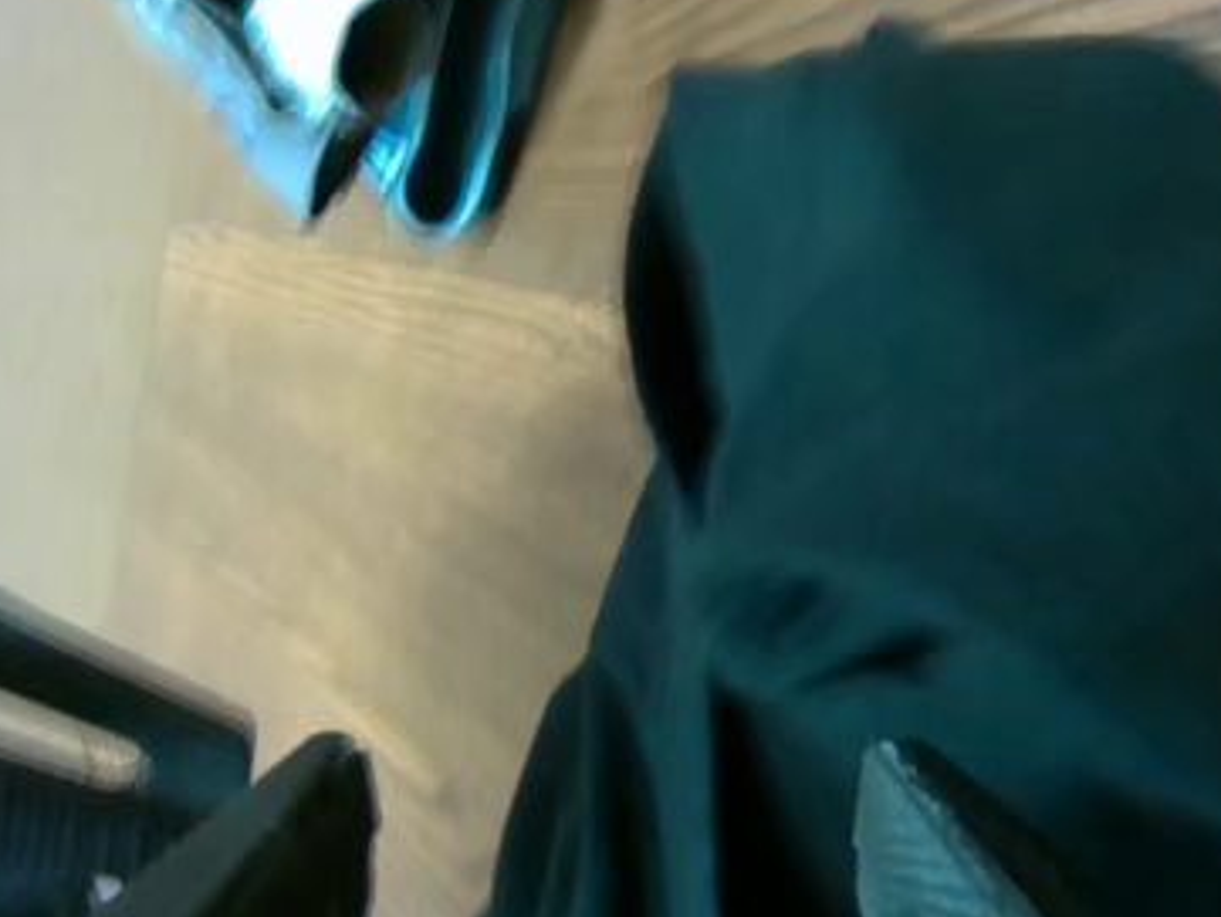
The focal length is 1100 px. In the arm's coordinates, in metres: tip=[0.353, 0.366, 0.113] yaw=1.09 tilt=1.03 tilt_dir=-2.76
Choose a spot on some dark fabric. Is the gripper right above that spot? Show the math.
Dark fabric: pixel (1175, 492)
Spot straight below the gripper: (1030, 731)
Gap right in the image: about 0.017 m
Gap up in the image: about 0.029 m
Image right, in the arm's axes = (cos(yaw), sin(yaw)) = (cos(1.09), sin(1.09)) = (0.462, 0.887)
Image up, in the arm's axes = (-sin(yaw), cos(yaw)) = (-0.887, 0.462)
Move = gap right * image right + gap up * image up = 0.017 * (0.462, 0.887) + 0.029 * (-0.887, 0.462) = (-0.018, 0.028) m
New position = tip + move = (0.353, 0.366) + (-0.018, 0.028) = (0.335, 0.394) m
Distance to move = sqrt((-0.018)^2 + 0.028^2) = 0.033 m
Lined up (within 0.02 m)? 0.033 >= 0.02, so no
